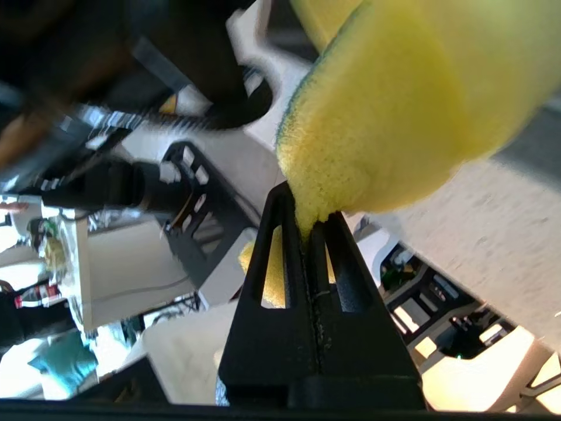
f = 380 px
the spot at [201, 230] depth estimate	0.583 metres
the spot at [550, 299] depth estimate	0.258 metres
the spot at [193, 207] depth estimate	0.593 metres
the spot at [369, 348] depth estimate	0.076 metres
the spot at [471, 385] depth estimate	0.978 metres
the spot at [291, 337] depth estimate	0.079 metres
